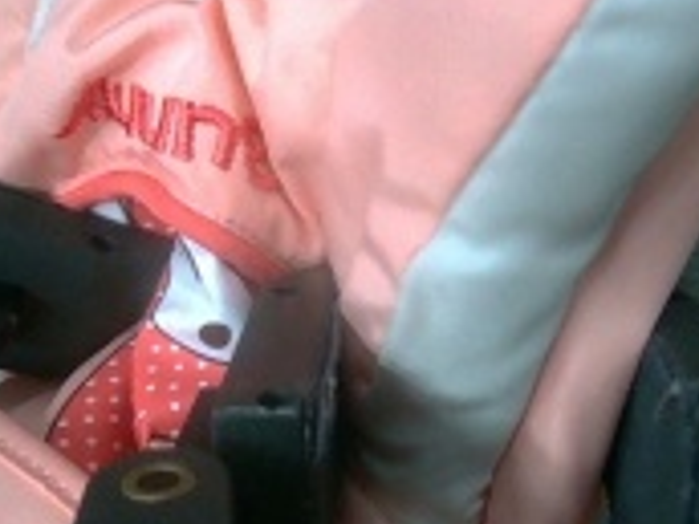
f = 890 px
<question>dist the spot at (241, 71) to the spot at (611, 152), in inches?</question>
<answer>1.4 in</answer>
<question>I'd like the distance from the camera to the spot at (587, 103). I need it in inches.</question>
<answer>2.5 in</answer>
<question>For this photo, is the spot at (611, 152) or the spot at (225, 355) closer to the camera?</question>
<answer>the spot at (611, 152)</answer>
